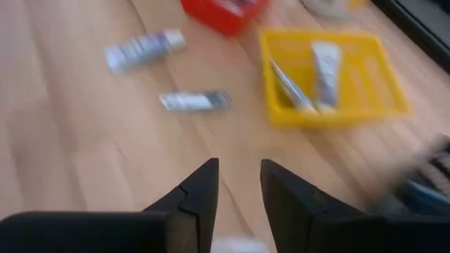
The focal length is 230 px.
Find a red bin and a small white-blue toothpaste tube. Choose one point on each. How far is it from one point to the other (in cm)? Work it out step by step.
Red bin: at (228, 22), depth: about 30.5 cm
Small white-blue toothpaste tube: at (150, 46), depth: about 29.2 cm
Difference in the image plane: about 10.7 cm
Depth difference = 30.5 - 29.2 = 1.3 cm
Total distance = sqrt(difference in the image plane^2 + depth difference^2) = sqrt(10.7^2 + 1.3^2) = 10.8 cm
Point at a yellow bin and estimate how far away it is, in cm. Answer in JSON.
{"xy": [373, 101], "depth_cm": 27.7}
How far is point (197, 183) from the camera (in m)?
0.077
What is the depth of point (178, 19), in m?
0.338
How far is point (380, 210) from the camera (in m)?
0.247
